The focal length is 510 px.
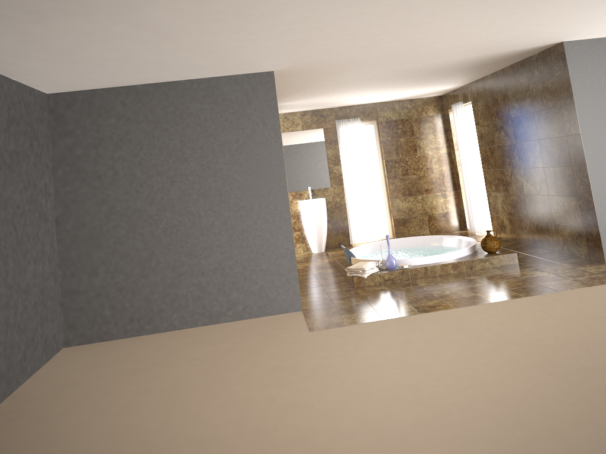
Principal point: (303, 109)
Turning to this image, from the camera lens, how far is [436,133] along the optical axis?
9.53 meters

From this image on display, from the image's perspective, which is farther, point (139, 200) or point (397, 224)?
point (397, 224)

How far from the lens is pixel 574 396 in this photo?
277 centimetres

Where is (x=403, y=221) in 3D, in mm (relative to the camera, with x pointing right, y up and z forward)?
(1824, -2036, 9245)

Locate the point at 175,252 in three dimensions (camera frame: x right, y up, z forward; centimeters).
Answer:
(-128, -144, 515)

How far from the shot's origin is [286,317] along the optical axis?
5036 millimetres

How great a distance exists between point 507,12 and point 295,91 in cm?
334

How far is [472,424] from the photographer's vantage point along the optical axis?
103 inches

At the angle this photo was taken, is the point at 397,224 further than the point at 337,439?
Yes

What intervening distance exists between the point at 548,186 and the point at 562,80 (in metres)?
1.42

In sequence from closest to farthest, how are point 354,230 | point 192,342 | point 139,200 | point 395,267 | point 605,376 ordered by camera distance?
point 605,376
point 192,342
point 139,200
point 395,267
point 354,230

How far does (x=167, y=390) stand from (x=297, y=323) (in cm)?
151

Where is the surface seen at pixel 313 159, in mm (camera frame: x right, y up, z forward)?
(187, -910, 9226)

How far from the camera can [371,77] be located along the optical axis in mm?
6655

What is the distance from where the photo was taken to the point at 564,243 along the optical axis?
6.27 metres

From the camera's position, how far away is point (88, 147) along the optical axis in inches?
205

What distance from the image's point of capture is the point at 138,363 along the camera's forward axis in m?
4.21

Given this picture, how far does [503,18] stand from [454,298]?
2687mm

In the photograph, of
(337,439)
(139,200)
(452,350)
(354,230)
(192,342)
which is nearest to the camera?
(337,439)

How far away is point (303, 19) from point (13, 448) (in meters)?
3.24

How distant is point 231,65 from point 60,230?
2365 millimetres

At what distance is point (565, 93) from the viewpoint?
5930mm

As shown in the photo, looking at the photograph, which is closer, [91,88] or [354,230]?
[91,88]
